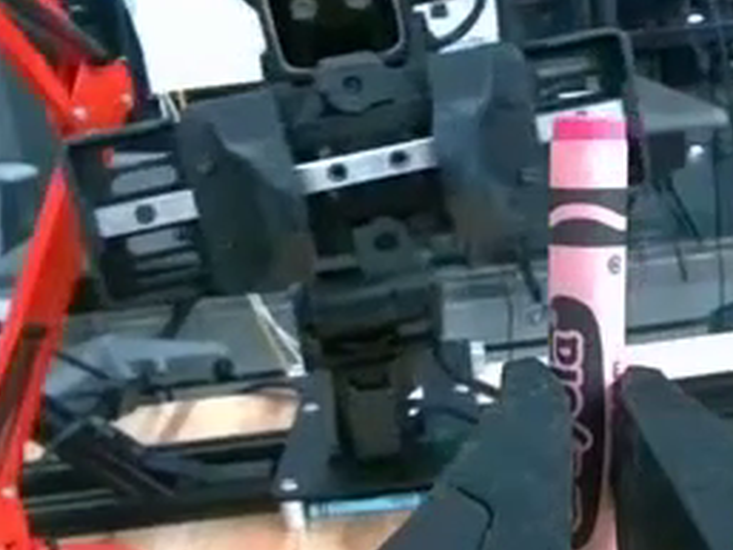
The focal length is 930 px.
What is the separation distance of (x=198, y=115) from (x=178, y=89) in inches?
120.25

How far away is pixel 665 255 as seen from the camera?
3.469 meters

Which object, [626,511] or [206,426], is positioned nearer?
[626,511]

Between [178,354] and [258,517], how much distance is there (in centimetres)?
223.1

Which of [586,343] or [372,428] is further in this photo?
[372,428]

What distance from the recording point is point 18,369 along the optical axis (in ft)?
1.567

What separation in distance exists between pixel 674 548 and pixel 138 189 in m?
0.257

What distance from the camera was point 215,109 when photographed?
0.283 meters

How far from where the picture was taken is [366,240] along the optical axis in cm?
31.0

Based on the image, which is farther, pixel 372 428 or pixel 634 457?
pixel 372 428

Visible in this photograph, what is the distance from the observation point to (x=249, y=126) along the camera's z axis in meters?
0.278

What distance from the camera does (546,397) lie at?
0.304ft

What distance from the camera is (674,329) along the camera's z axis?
2.812m

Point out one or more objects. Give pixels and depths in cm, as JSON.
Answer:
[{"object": "pink crayon", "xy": [586, 331], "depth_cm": 9.8}]

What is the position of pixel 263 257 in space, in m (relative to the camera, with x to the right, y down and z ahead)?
(-0.028, -0.005, 0.277)

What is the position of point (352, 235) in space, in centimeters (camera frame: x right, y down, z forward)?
(-0.3, -1.3, 31.0)

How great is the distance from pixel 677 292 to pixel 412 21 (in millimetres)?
3003

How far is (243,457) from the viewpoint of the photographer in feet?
2.045
